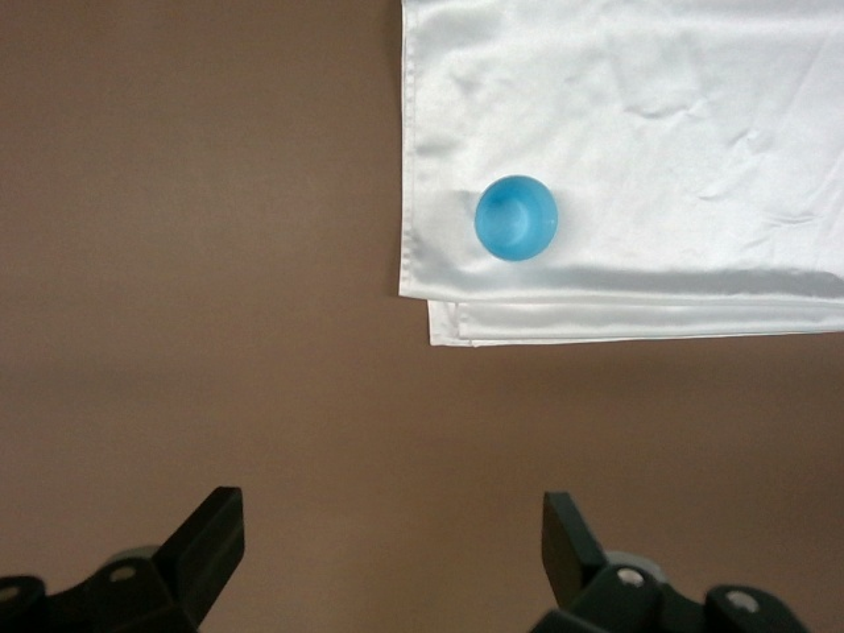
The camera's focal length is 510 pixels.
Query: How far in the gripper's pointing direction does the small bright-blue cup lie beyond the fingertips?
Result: Around 35.7 centimetres forward.
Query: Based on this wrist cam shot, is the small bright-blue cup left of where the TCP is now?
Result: No.
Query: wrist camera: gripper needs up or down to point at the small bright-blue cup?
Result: It's up.
